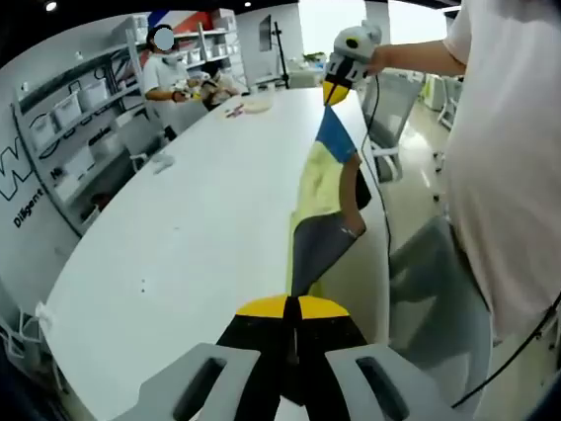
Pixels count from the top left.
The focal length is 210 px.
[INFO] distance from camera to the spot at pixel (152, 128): 77.3 inches.
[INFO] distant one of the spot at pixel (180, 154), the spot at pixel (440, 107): The spot at pixel (440, 107).
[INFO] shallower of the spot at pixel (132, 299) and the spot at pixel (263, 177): The spot at pixel (132, 299).
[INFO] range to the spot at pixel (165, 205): 27.9 inches.
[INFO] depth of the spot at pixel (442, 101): 108.8 inches.
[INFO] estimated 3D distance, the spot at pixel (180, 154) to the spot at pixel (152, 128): 58.0 inches.
